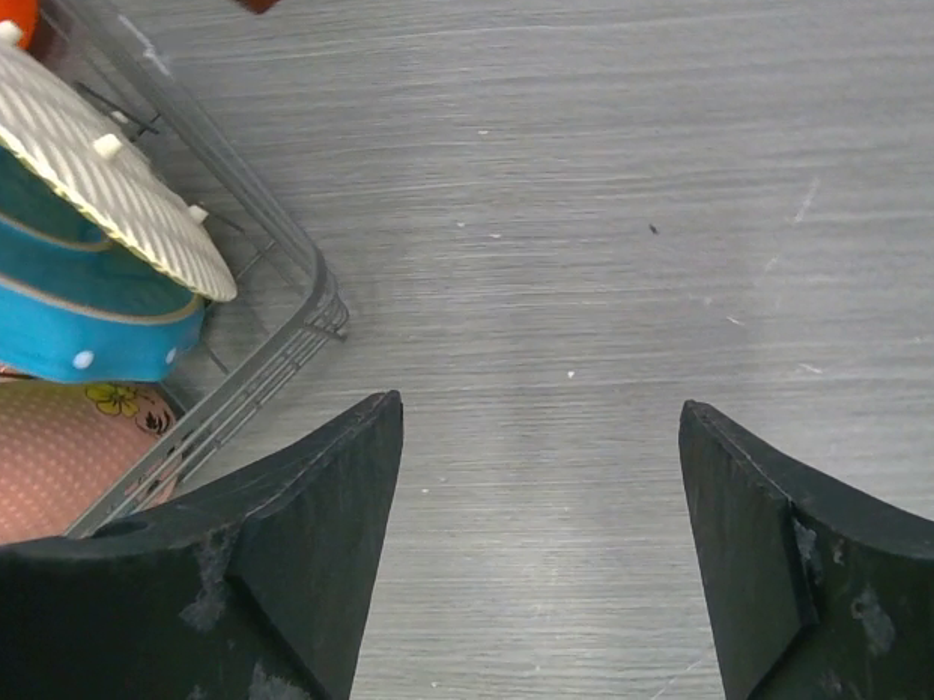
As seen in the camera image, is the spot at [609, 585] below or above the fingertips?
below
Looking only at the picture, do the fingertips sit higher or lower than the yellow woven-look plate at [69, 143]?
lower
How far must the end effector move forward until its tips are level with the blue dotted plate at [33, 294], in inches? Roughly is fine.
3 in
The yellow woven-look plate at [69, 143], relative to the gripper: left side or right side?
left
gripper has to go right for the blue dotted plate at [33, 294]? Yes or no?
no
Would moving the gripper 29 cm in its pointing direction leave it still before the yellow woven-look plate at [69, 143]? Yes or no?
no
